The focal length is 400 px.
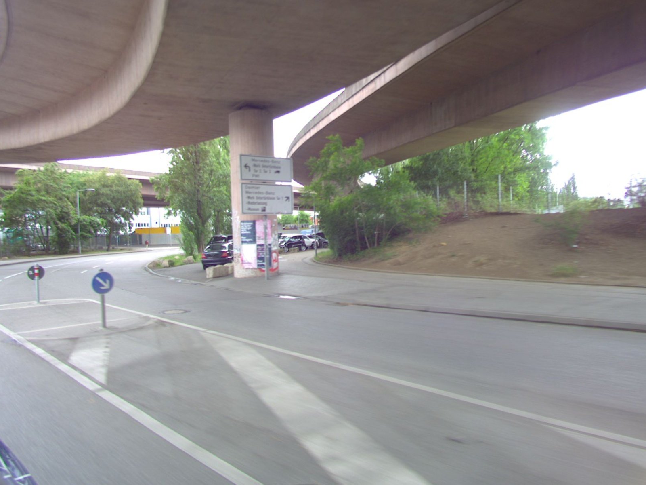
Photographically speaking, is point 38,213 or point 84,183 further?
point 84,183

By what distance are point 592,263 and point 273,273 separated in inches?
452

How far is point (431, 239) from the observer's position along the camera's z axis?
20310 mm

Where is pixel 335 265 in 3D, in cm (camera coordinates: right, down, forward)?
(66, 117, 2112)

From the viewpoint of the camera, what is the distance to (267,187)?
1588 centimetres

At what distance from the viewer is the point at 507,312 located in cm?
809

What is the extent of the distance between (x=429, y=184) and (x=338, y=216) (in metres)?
12.7

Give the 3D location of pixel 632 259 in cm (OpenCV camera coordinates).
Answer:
(932, 51, 1251)

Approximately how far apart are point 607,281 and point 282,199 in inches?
432

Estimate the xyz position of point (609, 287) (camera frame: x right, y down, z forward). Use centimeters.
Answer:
(712, 109, 1028)

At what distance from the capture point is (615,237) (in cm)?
1446

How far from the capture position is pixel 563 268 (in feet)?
41.5

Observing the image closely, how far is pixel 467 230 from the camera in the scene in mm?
20355

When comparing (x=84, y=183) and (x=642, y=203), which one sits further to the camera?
(x=84, y=183)

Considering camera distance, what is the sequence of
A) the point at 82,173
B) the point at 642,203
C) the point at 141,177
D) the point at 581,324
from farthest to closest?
the point at 141,177
the point at 82,173
the point at 642,203
the point at 581,324

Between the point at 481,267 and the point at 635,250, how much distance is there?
4.55 meters

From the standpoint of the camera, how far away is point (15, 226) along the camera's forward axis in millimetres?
45014

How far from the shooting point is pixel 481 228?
65.6 ft

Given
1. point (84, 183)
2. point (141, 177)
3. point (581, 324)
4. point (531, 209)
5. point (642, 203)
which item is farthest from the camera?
point (141, 177)

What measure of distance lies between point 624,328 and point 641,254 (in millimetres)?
7383

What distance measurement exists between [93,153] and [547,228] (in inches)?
1166

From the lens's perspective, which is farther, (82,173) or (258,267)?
(82,173)

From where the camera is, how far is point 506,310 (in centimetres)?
828
